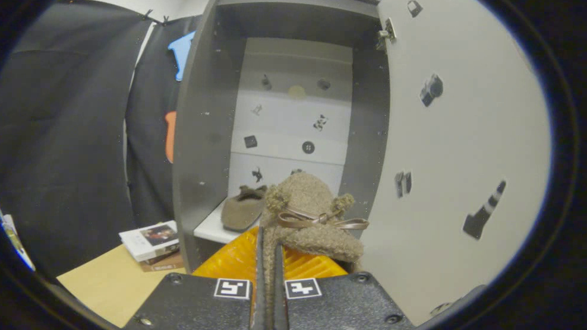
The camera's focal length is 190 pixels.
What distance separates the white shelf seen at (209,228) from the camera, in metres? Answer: Roughly 0.356 metres from the viewpoint.
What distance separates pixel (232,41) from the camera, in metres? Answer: Roughly 0.368 metres from the viewpoint.
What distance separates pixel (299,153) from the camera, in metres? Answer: Roughly 0.545 metres from the viewpoint.
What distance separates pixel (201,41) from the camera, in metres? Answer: Roughly 0.235 metres from the viewpoint.
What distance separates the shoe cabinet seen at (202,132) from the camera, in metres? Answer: Roughly 0.339 metres from the viewpoint.
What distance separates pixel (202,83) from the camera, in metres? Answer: Roughly 0.291 metres from the viewpoint.
